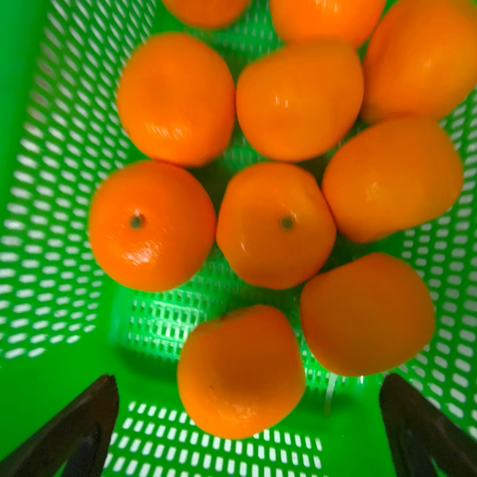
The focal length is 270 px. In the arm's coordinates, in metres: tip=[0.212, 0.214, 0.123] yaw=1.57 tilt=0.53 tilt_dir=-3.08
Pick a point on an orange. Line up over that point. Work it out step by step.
Orange: pixel (241, 383)
Where the gripper would land: (254, 342)
Offset right in the picture: about -0.006 m
Offset up in the picture: about -0.017 m
Picture right, in the arm's axes = (cos(yaw), sin(yaw)) = (cos(1.57), sin(1.57)) = (0.001, 1.000)
Picture up, in the arm's axes = (-sin(yaw), cos(yaw)) = (-1.000, 0.001)
Move = offset right * picture right + offset up * picture up = -0.006 * (0.001, 1.000) + (-0.017) * (-1.000, 0.001) = (0.017, -0.006) m
Goal = tip + move = (0.212, 0.214) + (0.017, -0.006) = (0.229, 0.208) m
Distance to move = sqrt(0.017^2 + (-0.006)^2) = 0.018 m
Already lined up (within 0.02 m)? 0.018 < 0.02, so yes
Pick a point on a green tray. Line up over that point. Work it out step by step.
Green tray: pixel (27, 323)
Where the gripper would land: (254, 342)
Offset right in the picture: about -0.121 m
Offset up in the picture: about 0.010 m
Picture right, in the arm's axes = (cos(yaw), sin(yaw)) = (cos(1.57), sin(1.57)) = (0.001, 1.000)
Picture up, in the arm's axes = (-sin(yaw), cos(yaw)) = (-1.000, 0.001)
Move = offset right * picture right + offset up * picture up = -0.121 * (0.001, 1.000) + 0.010 * (-1.000, 0.001) = (-0.010, -0.121) m
Goal = tip + move = (0.212, 0.214) + (-0.010, -0.121) = (0.202, 0.093) m
Distance to move = sqrt((-0.010)^2 + (-0.121)^2) = 0.121 m
Already lined up (within 0.02 m)? 0.121 >= 0.02, so no
